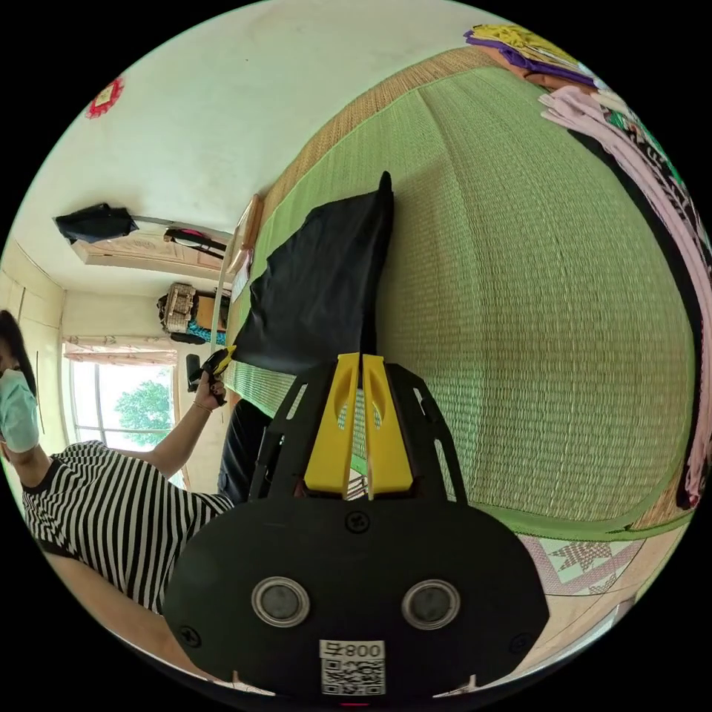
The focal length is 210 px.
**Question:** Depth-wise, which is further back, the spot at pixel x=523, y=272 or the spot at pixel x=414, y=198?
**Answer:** The spot at pixel x=414, y=198

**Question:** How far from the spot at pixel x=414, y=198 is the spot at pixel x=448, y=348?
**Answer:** Approximately 21.6 cm

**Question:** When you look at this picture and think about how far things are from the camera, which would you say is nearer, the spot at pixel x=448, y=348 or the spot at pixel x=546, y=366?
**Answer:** The spot at pixel x=546, y=366

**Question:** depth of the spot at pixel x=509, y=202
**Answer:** Approximately 14.4 cm

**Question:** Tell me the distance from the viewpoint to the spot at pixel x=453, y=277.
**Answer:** Approximately 19.6 cm

